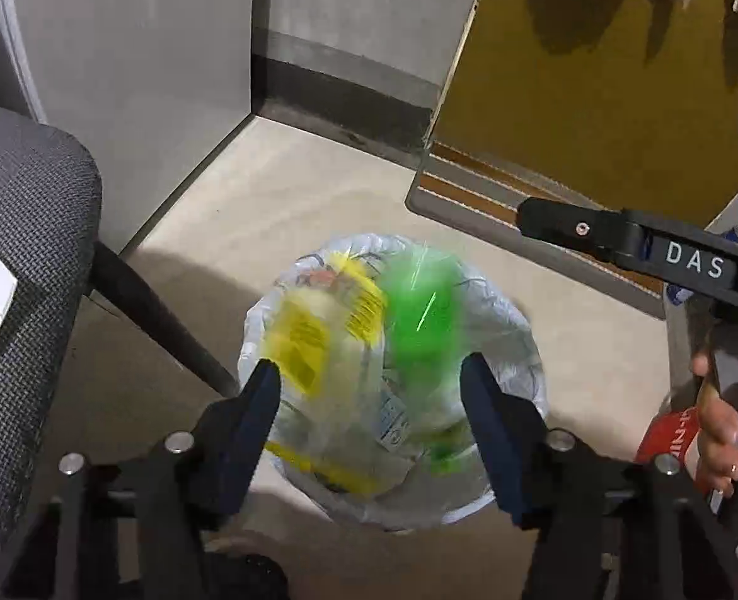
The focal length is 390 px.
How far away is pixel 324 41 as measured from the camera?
28.16 inches

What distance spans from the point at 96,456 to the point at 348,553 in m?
0.39

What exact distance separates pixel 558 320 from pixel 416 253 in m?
0.49

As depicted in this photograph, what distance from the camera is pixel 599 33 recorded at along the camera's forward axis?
1.529 feet

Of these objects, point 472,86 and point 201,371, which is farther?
point 472,86

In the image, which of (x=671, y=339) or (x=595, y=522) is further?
(x=671, y=339)

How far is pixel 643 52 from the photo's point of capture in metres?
0.46

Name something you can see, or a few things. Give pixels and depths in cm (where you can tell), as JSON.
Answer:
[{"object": "yellow-and-clear snack wrapper", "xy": [317, 344]}, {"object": "mustard wall panel", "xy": [590, 55], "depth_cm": 50.8}, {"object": "green bottle", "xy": [421, 313]}, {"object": "grey office chair", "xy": [47, 215], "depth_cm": 11.3}, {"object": "clear bag", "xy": [508, 325]}]

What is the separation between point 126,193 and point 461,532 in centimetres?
75.5

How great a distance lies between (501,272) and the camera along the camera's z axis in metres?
0.76

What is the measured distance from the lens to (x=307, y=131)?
87.2cm

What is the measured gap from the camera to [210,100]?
0.66 m

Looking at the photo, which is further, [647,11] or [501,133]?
[501,133]

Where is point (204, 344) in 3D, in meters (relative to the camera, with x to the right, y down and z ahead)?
(-0.259, 0.073, 0.573)

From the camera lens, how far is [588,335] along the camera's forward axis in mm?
721

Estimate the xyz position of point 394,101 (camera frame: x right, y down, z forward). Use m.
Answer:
(0.057, -0.447, 0.798)

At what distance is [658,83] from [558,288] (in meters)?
0.48

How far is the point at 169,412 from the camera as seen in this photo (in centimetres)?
50.8
